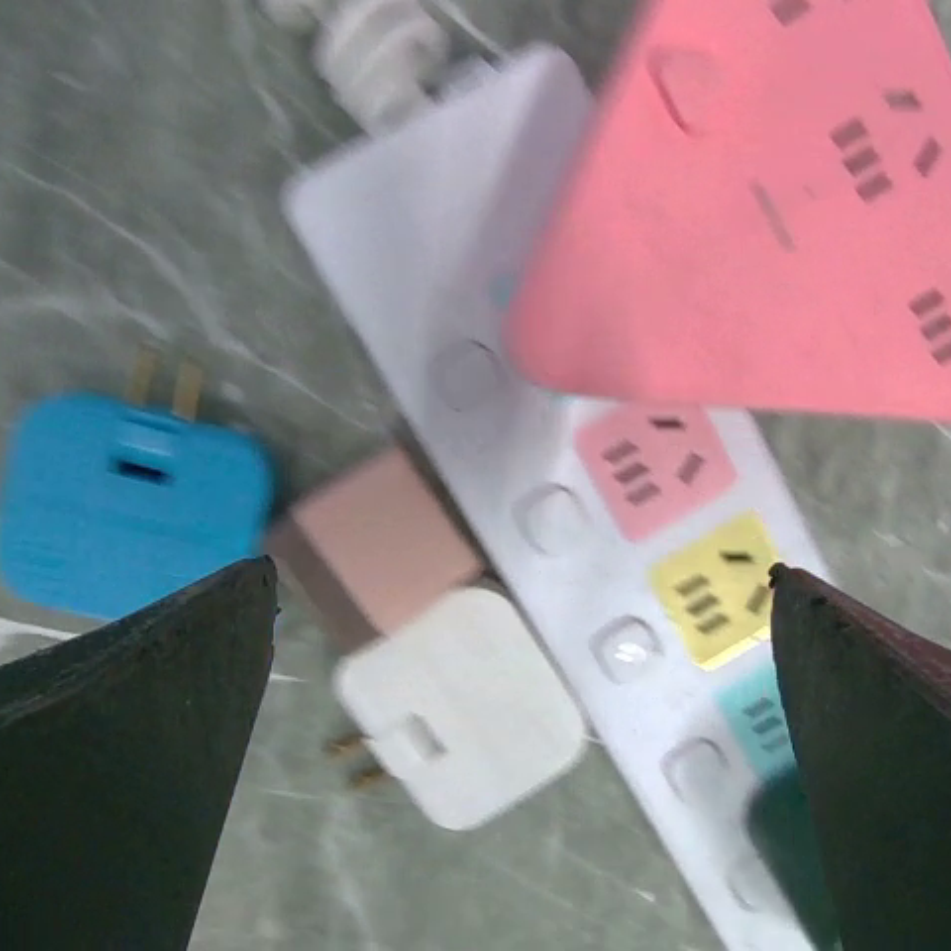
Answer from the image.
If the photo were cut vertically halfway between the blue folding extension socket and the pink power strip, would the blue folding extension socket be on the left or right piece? left
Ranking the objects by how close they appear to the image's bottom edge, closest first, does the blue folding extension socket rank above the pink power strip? yes
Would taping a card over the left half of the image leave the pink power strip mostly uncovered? yes
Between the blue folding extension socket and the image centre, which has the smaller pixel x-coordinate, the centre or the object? the object
